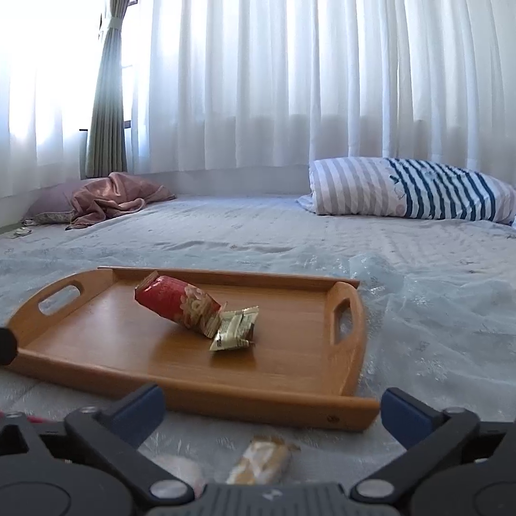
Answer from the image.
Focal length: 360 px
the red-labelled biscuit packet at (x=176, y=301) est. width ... 4 centimetres
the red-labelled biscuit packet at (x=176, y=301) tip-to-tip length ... 9 centimetres
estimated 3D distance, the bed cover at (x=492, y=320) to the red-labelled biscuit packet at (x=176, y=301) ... 34 centimetres
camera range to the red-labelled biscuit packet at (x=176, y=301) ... 33 centimetres
